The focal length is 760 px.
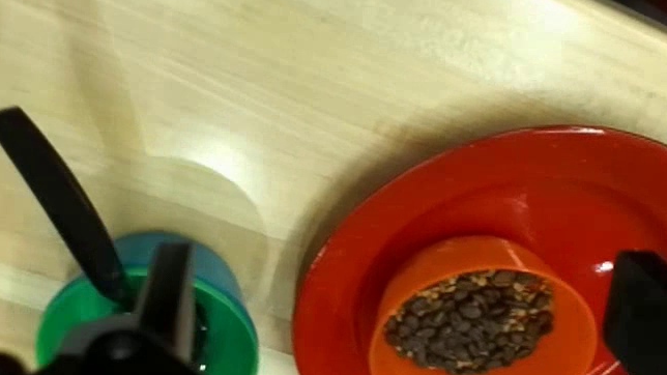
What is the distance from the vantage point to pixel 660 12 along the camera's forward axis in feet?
4.459

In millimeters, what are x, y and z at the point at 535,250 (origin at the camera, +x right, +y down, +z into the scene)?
(115, 36, 448)

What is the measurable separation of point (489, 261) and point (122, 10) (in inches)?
8.74

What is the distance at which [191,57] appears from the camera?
37.3cm

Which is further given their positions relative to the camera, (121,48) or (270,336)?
(270,336)

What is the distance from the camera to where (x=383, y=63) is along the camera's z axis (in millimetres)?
382

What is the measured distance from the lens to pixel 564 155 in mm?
397

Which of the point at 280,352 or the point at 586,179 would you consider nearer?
the point at 586,179

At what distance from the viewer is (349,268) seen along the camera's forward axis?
42.3 cm

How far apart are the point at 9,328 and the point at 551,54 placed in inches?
13.78

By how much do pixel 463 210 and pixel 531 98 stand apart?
7.0 centimetres

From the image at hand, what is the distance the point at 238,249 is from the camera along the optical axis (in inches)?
17.16

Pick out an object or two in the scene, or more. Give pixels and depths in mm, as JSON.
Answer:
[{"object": "black long-handled utensil", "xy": [56, 190], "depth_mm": 315}, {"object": "round green bowl", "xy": [227, 346], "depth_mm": 443}, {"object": "glossy round red plate", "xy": [574, 180], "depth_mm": 417}]

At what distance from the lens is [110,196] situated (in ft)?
1.347

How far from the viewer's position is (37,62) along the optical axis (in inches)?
14.48

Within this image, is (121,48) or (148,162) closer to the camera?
(121,48)

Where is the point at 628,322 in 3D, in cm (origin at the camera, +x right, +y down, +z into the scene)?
(5.9, 2.7, 15.8)

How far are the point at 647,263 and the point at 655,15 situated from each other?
1347mm
